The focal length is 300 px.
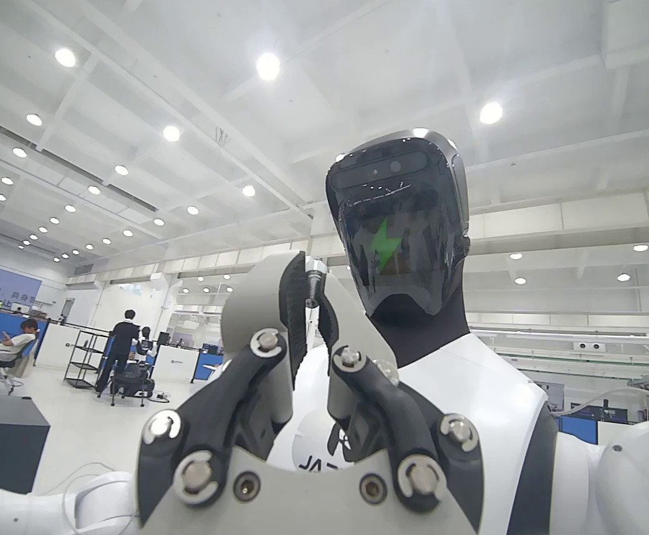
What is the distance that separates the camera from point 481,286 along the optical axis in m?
5.950

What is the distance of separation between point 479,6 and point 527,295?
4954 mm

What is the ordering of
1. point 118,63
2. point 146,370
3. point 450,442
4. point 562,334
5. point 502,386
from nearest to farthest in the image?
point 450,442 < point 502,386 < point 118,63 < point 146,370 < point 562,334

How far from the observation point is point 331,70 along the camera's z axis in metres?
3.313

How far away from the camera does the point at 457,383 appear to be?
279 millimetres

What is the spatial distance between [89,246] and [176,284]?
2286 millimetres

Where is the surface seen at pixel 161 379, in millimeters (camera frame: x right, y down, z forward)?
(-3337, 2290, 5762)

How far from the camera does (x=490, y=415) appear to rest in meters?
0.248

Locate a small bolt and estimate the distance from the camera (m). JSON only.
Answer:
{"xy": [316, 269], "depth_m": 0.128}

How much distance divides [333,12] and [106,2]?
7.446ft

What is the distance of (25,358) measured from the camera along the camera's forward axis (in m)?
3.728

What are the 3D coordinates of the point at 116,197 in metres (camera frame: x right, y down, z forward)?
(-4.240, -1.436, 5.824)

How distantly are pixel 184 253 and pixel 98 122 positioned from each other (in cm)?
336.9

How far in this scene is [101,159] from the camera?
4.857 m

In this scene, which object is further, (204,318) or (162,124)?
(204,318)

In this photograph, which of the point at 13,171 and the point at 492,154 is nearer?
the point at 492,154

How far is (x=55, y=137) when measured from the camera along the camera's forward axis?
4.469 metres

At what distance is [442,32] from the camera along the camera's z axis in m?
2.831
